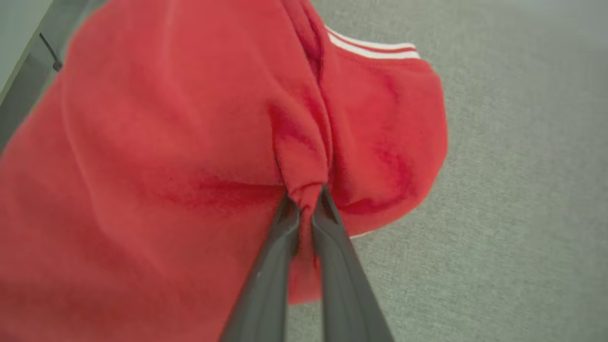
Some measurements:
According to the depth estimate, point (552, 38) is 17.1 centimeters from the camera.
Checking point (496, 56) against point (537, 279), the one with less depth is point (537, 279).
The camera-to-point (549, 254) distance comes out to 13.8 centimeters.
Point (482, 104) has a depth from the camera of 15.2 centimeters.
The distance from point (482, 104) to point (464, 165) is 4.6 centimeters.
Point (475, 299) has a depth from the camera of 13.4 centimeters.
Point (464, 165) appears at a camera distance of 14.5 centimeters.
